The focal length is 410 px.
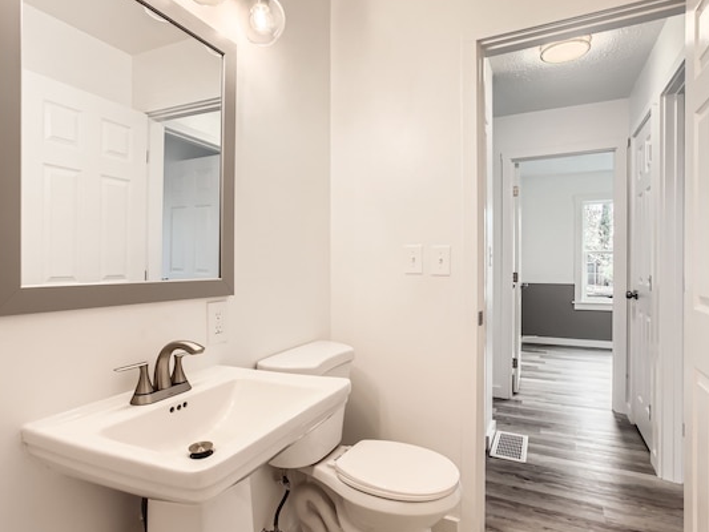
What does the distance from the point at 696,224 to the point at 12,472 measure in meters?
1.81

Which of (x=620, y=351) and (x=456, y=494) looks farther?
(x=620, y=351)

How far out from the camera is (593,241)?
586cm

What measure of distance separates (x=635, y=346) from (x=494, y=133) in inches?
79.3

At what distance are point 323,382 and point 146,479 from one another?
1.81 feet

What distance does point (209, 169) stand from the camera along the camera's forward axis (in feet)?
4.37

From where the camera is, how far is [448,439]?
69.1 inches

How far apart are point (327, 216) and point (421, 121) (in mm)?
594

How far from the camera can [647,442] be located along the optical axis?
263 cm

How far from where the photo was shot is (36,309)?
84cm

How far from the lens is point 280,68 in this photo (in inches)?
65.1

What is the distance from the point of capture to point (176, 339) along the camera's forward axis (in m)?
1.20

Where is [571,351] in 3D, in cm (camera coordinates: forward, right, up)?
(548, 282, -112)

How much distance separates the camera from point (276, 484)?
62.5 inches

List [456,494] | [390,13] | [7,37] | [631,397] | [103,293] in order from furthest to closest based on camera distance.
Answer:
[631,397]
[390,13]
[456,494]
[103,293]
[7,37]

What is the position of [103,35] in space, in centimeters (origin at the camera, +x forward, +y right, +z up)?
(102, -62, 57)

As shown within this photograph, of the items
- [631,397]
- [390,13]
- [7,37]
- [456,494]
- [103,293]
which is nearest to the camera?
[7,37]

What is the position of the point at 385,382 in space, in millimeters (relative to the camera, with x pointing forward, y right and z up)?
(1888, 137, -530)

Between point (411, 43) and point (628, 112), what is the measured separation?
231 centimetres

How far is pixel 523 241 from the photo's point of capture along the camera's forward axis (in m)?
6.17

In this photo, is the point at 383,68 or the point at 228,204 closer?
the point at 228,204

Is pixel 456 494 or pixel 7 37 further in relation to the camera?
pixel 456 494

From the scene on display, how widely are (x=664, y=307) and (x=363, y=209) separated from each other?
1.72 m
